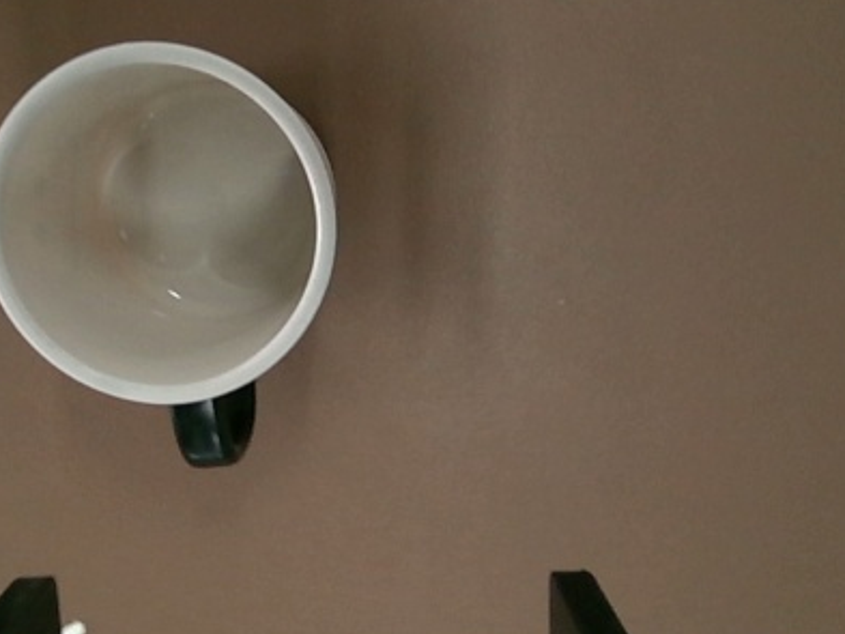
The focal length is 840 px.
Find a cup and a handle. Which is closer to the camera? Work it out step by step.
Cup: at (158, 215), depth ~ 30.4 cm
Handle: at (211, 428), depth ~ 24.7 cm
Comparison: 24.7 < 30.4
Closer: handle
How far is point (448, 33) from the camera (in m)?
0.290
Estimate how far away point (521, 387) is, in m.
0.312
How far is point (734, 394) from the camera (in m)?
0.311
